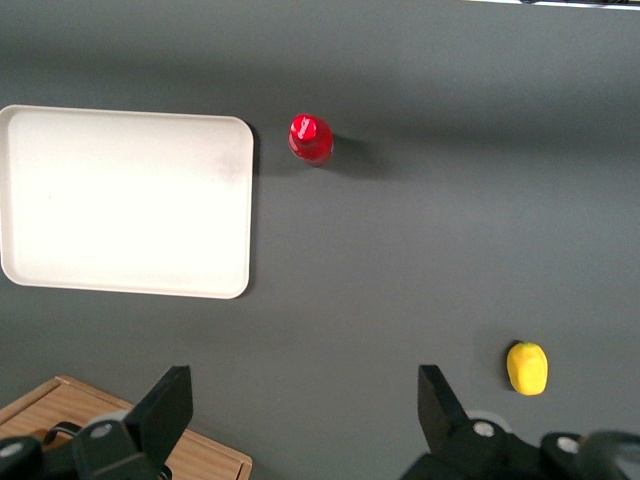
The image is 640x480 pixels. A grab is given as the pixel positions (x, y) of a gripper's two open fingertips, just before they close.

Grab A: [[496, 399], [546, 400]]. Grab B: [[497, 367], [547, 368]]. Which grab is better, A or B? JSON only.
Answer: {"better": "B", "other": "misses"}

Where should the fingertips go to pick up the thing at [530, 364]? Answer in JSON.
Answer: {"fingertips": [[496, 372], [549, 354]]}

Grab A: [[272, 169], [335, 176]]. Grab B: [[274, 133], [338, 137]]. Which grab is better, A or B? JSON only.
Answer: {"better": "B", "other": "misses"}

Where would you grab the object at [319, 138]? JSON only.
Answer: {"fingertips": [[291, 164], [324, 107]]}

